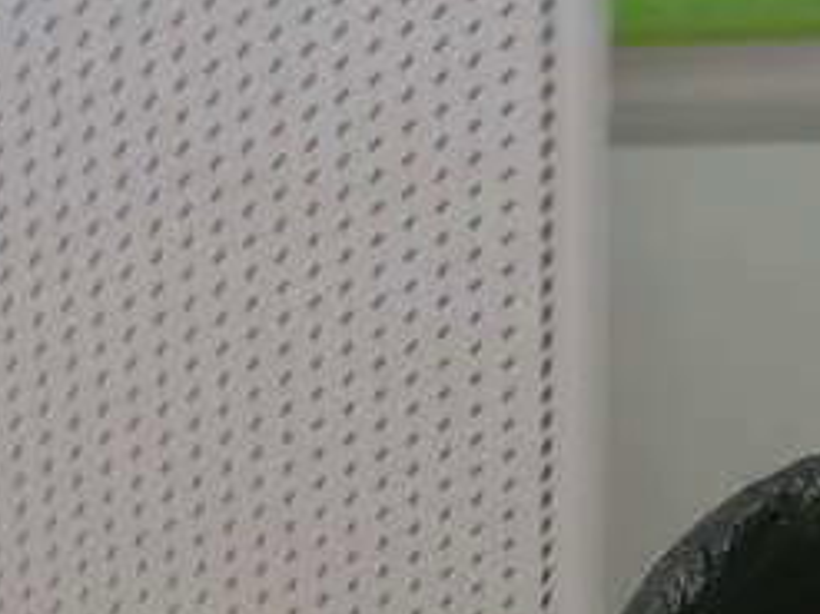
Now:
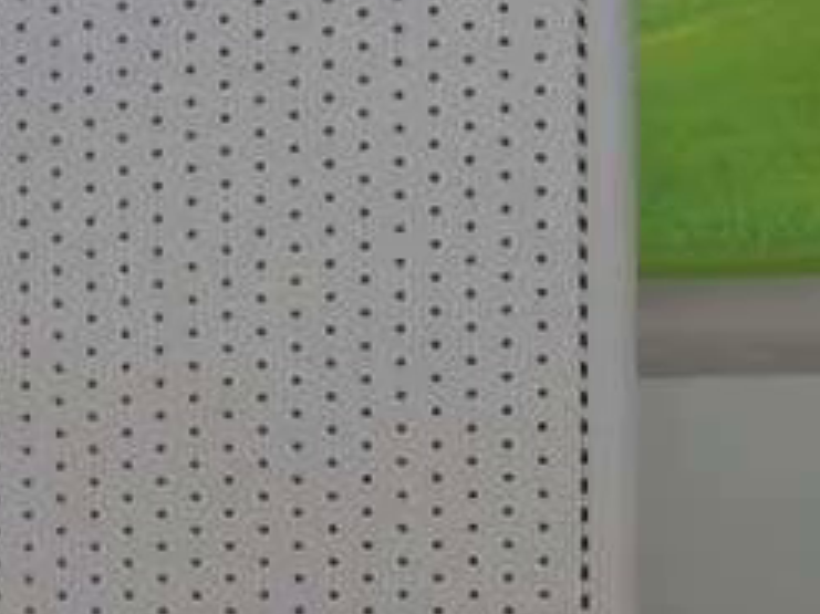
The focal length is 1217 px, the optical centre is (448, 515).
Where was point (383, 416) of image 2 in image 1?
[363, 165]
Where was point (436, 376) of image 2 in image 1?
[413, 126]
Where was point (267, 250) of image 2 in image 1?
[250, 2]
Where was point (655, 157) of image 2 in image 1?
out of view
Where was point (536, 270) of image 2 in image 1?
[507, 20]
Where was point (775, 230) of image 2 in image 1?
out of view
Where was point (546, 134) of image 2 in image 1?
out of view
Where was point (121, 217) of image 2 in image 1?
out of view
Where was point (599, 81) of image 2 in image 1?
out of view
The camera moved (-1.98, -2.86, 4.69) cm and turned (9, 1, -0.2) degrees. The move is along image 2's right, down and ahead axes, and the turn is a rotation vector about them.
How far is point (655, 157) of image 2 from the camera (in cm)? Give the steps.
In image 1: out of view, so can't triangulate
Depth by eye ≈ 92.9 cm
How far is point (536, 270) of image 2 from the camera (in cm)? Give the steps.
In image 1: (507, 20)
Lens distortion: small
Corrected for the turn = (507, 20) rotated by (-9, -1, 0.2) degrees = (485, 231)
Parallax in x = 485 − 536 = -51 px
Pixels from centre = 485 − 448 = 37 px
Depth = (focal length × move right − pixels from centre × move ahead) / parallax = (1217 × (-1.98) − 37 × 4.69) / (-51) = (-2409.66 − 173.53) / (-51) = -2583.19 / (-51) = 50.7 cm
